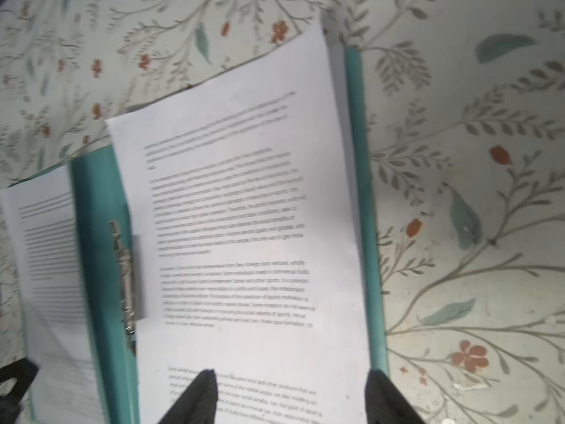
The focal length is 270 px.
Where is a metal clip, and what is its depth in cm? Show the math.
Pixel: (124, 253)
Edge pixels: (118, 223), (135, 344)
Apparent span = √((135 − 118)² + (344 − 223)²) = 122 px
Actual span ≈ 11.1 cm
Depth = focal length × actual span ÷ apparent span = 270 × 11.1 ÷ 122 = 24.6 cm
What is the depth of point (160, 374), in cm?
24.4
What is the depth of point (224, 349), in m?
0.209
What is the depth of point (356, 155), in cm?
15.9
